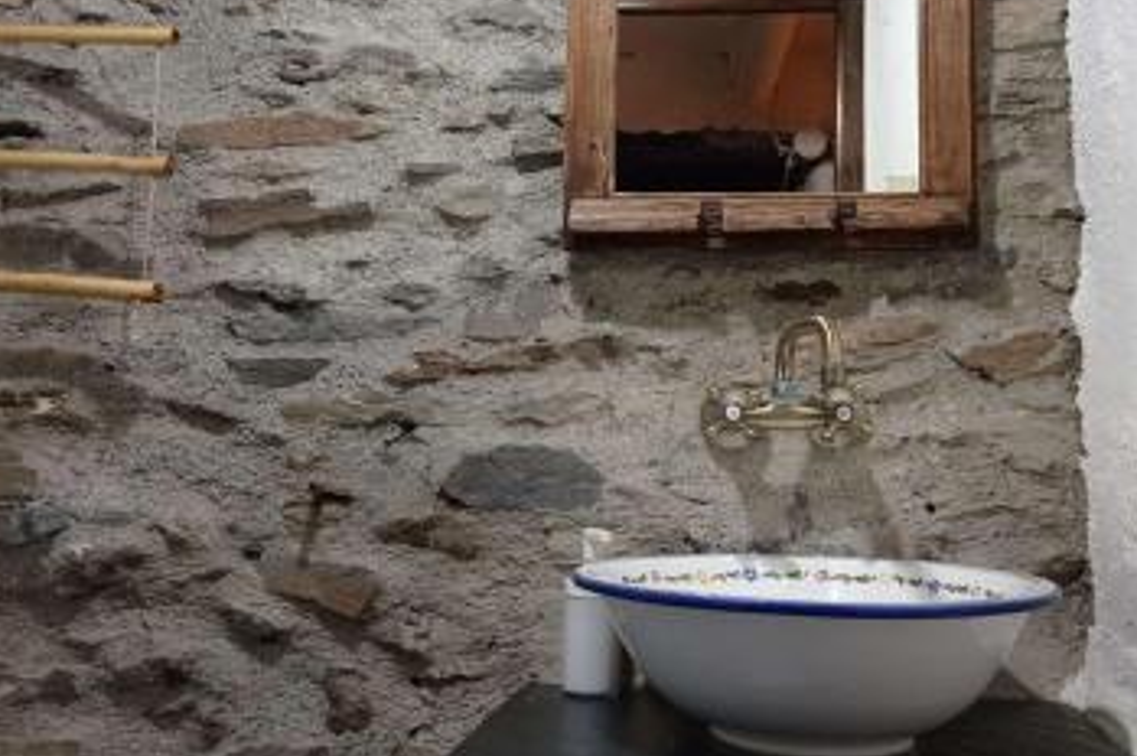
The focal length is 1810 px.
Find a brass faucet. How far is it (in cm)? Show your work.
Pixel: (786, 395)
Edge pixels: (708, 435), (845, 366)
Size in the image = √((845 - 708)² + (435 - 366)²) = 153 px
Actual size ≈ 16.6 cm
Depth = focal length × actual size / size in the image = 1810 × 16.6 / 153 = 196.4 cm
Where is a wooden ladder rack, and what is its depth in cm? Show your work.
Pixel: (30, 161)
Edge pixels: (8, 291), (53, 24)
Size in the image = √((53 - 8)² + (291 - 24)²) = 271 px
Actual size ≈ 31.9 cm
Depth = focal length × actual size / size in the image = 1810 × 31.9 / 271 = 213.1 cm
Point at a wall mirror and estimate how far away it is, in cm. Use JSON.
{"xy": [773, 24], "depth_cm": 207.5}
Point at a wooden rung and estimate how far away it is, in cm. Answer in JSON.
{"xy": [24, 281], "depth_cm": 210.3}
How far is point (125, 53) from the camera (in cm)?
218.1
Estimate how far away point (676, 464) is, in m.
2.05
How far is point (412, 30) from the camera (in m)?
2.16
